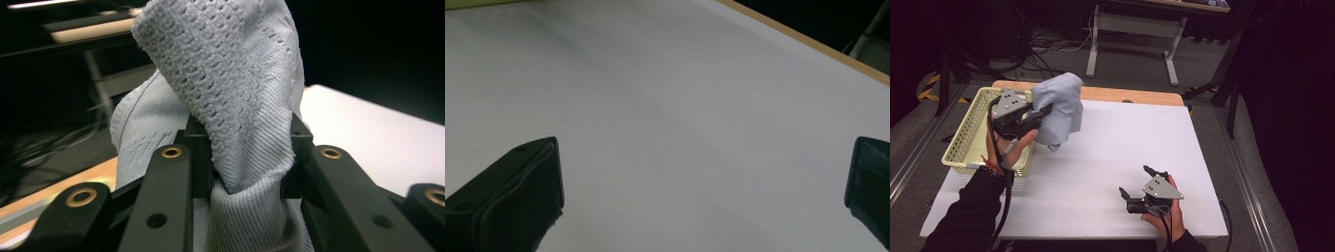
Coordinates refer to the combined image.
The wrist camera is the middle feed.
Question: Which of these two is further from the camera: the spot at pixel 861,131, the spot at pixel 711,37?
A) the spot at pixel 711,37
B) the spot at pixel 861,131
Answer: A

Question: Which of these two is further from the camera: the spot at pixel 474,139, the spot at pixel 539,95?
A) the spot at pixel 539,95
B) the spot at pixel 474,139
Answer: A

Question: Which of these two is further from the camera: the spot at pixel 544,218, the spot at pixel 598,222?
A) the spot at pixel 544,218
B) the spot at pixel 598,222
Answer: B

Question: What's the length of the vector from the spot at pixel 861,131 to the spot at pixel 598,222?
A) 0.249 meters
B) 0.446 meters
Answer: A

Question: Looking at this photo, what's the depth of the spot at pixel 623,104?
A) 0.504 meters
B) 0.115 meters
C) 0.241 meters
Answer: C

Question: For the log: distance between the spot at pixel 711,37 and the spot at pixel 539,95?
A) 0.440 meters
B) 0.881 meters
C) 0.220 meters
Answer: C

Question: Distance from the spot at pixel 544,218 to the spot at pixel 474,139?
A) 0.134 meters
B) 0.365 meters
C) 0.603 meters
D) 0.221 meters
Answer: A

